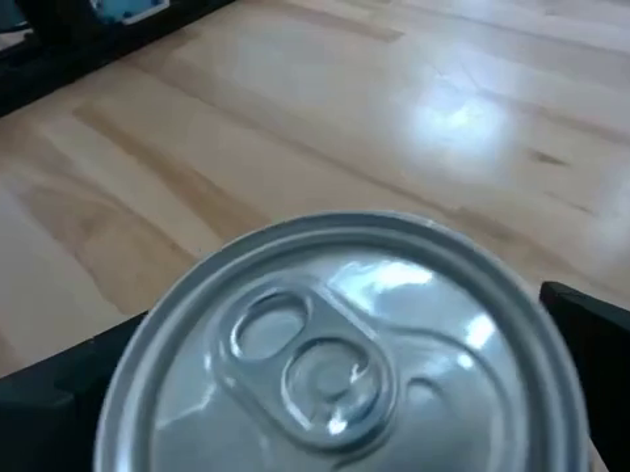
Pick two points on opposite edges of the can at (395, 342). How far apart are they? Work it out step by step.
True span: about 6.3 cm
Endpoints: (130, 342), (562, 342)
Span in the image = 562 - 130 = 432 px
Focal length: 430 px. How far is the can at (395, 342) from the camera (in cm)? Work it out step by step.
Distance from the camera = focal length * true span / span in the image = 430 * 6.3 / 432 = 6.3 cm
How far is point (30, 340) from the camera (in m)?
0.203
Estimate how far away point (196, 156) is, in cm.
28.5
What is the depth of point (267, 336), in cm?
6.7
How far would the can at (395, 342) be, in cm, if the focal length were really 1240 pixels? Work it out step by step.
Distance from the camera = focal length * true span / span in the image = 1240 * 6.3 / 432 = 18.1 cm
